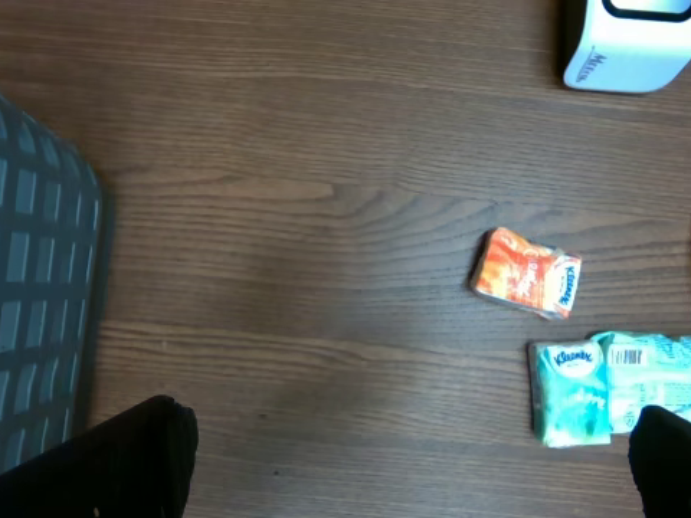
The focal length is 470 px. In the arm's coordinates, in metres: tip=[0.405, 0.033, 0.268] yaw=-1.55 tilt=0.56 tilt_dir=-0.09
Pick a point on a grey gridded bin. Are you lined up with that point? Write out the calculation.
Grey gridded bin: pixel (25, 200)
Spot straight below the gripper: (383, 338)
Error right in the picture ~ -0.191 m
Error up in the picture ~ 0.078 m
Picture right, in the arm's axes = (cos(yaw), sin(yaw)) = (cos(-1.55), sin(-1.55)) = (0.021, -1.000)
Picture up, in the arm's axes = (-sin(yaw), cos(yaw)) = (1.000, 0.021)
Move = error right * picture right + error up * picture up = -0.191 * (0.021, -1.000) + 0.078 * (1.000, 0.021) = (0.074, 0.193) m
Target = tip + move = (0.405, 0.033) + (0.074, 0.193) = (0.479, 0.226) m
Length of the move = sqrt(0.074**2 + 0.193**2) = 0.207 m
Lined up (within 0.02 m)? 0.207 >= 0.02, so no
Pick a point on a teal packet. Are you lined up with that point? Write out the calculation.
Teal packet: pixel (566, 364)
Spot straight below the gripper: (383, 338)
Error right in the picture ~ 0.135 m
Error up in the picture ~ -0.017 m
Picture right, in the arm's axes = (cos(yaw), sin(yaw)) = (cos(-1.55), sin(-1.55)) = (0.021, -1.000)
Picture up, in the arm's axes = (-sin(yaw), cos(yaw)) = (1.000, 0.021)
Move = error right * picture right + error up * picture up = 0.135 * (0.021, -1.000) + (-0.017) * (1.000, 0.021) = (-0.014, -0.135) m
Target = tip + move = (0.405, 0.033) + (-0.014, -0.135) = (0.391, -0.102) m
Length of the move = sqrt((-0.014)**2 + (-0.135)**2) = 0.136 m
Lined up (within 0.02 m)? 0.136 >= 0.02, so no
